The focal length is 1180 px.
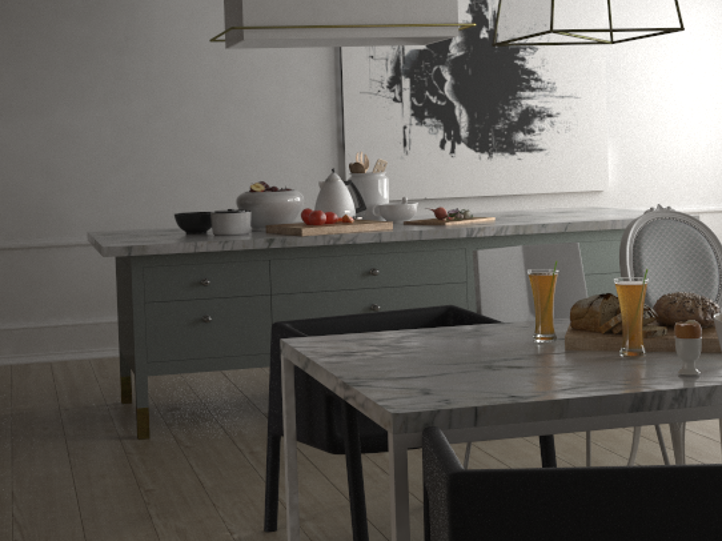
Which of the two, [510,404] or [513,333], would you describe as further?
[513,333]

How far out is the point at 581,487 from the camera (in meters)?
1.68

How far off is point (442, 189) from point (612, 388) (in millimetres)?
4326

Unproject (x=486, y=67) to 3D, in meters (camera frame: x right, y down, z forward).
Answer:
(0.69, -1.12, 6.54)

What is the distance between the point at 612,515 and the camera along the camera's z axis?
1.67m

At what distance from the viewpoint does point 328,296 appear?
4.49 meters

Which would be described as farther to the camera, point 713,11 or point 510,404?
point 713,11

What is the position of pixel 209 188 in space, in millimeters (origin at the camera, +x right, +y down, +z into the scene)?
(-799, -432, 6192)

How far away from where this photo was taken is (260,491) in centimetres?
367

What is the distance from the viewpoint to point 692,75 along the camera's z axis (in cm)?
695

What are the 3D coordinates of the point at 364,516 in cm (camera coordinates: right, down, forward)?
(1, 56, 278)

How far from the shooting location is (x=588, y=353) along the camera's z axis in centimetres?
261

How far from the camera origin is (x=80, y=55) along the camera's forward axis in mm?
5936

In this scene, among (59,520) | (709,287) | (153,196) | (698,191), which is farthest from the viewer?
(698,191)

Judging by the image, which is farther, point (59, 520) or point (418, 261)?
point (418, 261)

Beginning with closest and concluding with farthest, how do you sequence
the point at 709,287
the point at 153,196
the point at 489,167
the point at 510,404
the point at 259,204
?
the point at 510,404, the point at 709,287, the point at 259,204, the point at 153,196, the point at 489,167

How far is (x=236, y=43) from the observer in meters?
4.73

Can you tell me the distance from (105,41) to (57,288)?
4.26 ft

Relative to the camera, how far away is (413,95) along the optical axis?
6427 mm

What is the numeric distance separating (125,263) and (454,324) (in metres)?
1.63

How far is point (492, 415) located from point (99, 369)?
3917 millimetres

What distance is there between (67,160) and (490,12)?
2.45 metres

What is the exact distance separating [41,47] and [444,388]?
423 cm
